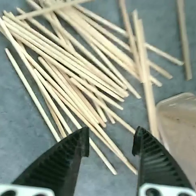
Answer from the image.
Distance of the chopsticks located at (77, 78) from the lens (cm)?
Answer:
Roughly 26.9 cm.
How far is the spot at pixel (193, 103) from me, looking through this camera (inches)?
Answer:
The depth is 9.9 in.
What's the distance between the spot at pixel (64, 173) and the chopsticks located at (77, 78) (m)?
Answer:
Estimated: 0.193 m.
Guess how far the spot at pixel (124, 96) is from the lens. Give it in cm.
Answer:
Roughly 28.7 cm from the viewpoint.
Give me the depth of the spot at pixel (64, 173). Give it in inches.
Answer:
3.5 in, roughly.
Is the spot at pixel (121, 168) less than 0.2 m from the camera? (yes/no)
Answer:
no
